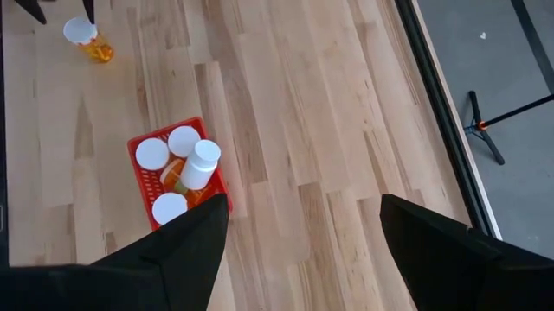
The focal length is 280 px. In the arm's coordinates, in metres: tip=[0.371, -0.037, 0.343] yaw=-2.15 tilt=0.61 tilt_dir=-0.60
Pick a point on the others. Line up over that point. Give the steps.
Others: at (198, 166)
Going straight down, the gripper lands at: (284, 222)
Gap right in the picture ≈ -0.117 m
Gap up in the picture ≈ 0.071 m
Picture right, in the arm's axes = (cos(yaw), sin(yaw)) = (cos(-2.15), sin(-2.15)) = (-0.547, -0.837)
Picture up, in the arm's axes = (-sin(yaw), cos(yaw)) = (0.837, -0.547)
Move = gap right × picture right + gap up × picture up = -0.117 × (-0.547, -0.837) + 0.071 × (0.837, -0.547) = (0.123, 0.059) m
Target = tip + move = (0.371, -0.037) + (0.123, 0.059) = (0.494, 0.022) m
Length of the move = √(0.123² + 0.059²) = 0.136 m
Lined up before moving (within 0.02 m)? 0.136 ≥ 0.02, so no
